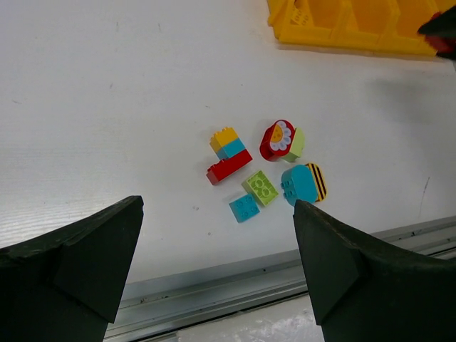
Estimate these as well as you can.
Operator: If the yellow tray near column 371, row 25 were shoved to the left across the picture, would it head toward the edge or the middle?
Robot: the middle
Operator: Suppose a robot must pull the yellow tray near column 371, row 25, not push it, so it lines up with the image centre. Which side of the yellow tray near column 371, row 25 should the gripper hold, left or right?
Robot: left
